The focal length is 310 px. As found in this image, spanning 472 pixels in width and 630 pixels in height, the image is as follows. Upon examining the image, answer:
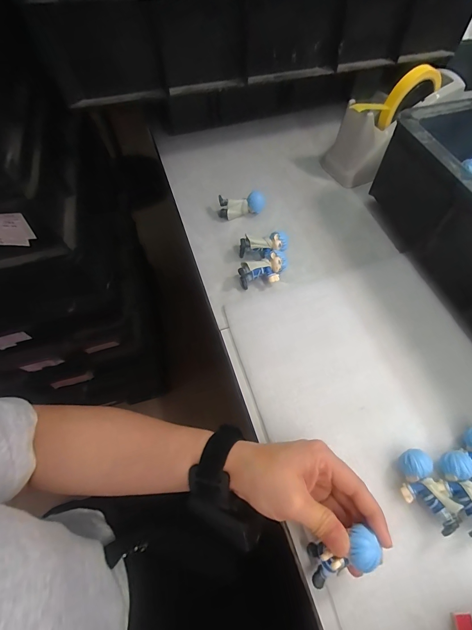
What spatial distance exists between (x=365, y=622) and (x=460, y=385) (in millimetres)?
226

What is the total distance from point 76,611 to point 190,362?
3.055 feet

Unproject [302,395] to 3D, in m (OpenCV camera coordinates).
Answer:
(0.071, 0.083, 0.317)

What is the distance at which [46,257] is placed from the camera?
0.479 metres

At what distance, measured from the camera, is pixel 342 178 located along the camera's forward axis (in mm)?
477

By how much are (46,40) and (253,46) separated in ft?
0.767

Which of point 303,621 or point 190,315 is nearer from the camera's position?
point 303,621

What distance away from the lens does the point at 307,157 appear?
52.2 centimetres

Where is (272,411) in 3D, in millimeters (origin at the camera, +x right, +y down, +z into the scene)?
(39, 96, 312)

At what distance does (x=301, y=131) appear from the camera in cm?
55.1

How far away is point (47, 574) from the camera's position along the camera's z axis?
214 mm

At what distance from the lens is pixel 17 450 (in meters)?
0.271

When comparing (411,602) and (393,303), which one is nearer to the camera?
(411,602)

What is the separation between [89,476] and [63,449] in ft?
0.109

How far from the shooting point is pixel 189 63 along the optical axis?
41.7 cm

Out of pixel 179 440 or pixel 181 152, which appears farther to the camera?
pixel 181 152

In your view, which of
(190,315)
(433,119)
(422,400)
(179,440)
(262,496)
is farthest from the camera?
(190,315)

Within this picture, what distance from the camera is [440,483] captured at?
26.5cm

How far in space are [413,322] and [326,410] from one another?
14.7 centimetres

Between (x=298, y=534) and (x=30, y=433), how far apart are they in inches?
9.58

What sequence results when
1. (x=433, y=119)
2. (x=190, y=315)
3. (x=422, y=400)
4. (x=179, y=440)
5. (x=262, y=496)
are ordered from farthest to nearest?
1. (x=190, y=315)
2. (x=433, y=119)
3. (x=422, y=400)
4. (x=179, y=440)
5. (x=262, y=496)

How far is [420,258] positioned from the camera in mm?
387

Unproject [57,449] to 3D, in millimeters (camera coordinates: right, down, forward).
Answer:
(-150, 115, 288)
